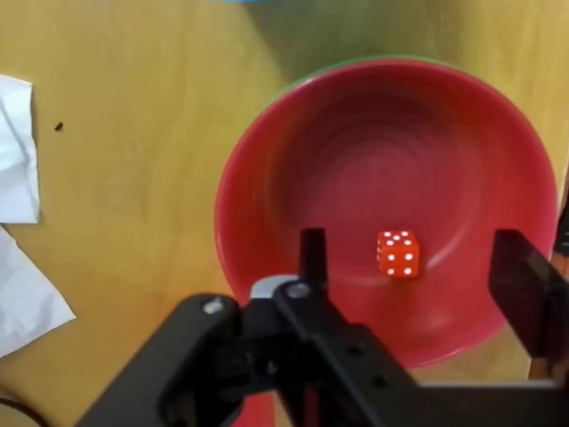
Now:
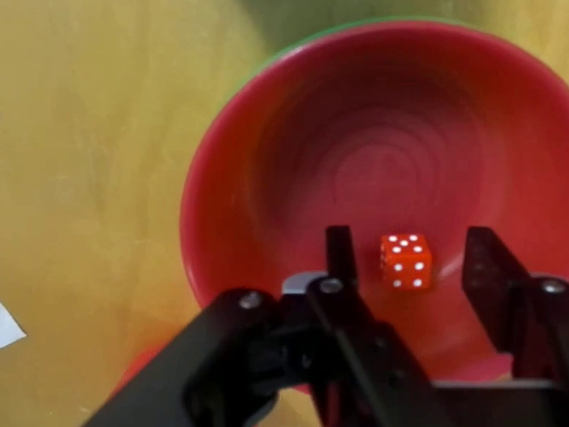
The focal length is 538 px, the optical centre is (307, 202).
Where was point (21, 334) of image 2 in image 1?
[72, 315]
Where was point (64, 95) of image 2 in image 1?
[117, 114]
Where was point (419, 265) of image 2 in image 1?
[408, 256]
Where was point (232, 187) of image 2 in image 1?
[254, 189]
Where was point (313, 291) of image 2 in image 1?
on the gripper
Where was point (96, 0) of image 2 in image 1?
[146, 38]
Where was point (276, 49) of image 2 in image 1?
[291, 79]
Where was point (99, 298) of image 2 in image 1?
[139, 285]
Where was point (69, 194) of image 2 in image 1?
[117, 195]
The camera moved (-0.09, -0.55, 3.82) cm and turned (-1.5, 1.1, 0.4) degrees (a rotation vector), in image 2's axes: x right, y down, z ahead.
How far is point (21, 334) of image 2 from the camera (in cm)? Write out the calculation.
Match in image 1: (72, 315)
Lens distortion: small
Without the rotation = (72, 315) rotated by (1.5, -1.1, -0.4) degrees = (62, 303)
Disparity in x = 62 − 21 = 41 px
Pixels from centre = 62 − 307 = -245 px
Depth = (focal length × move right − pixels from centre × move ahead) ÷ disparity = (538 × (-0.09) − (-245) × 3.82) ÷ 41 = (-48.42 − (-935.9)) ÷ 41 = 887.48 ÷ 41 = 21.6 cm
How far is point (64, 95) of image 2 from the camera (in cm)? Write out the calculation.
Match in image 1: (117, 114)
Lens distortion: small
Without the rotation = (117, 114) rotated by (1.5, -1.1, -0.4) degrees = (104, 100)
Disparity in x = 104 − 64 = 40 px
Pixels from centre = 104 − 307 = -203 px
Depth = (focal length × move right − pixels from centre × move ahead) ÷ disparity = (538 × (-0.09) − (-203) × 3.82) ÷ 40 = (-48.42 − (-775.46)) ÷ 40 = 727.04 ÷ 40 = 18.2 cm
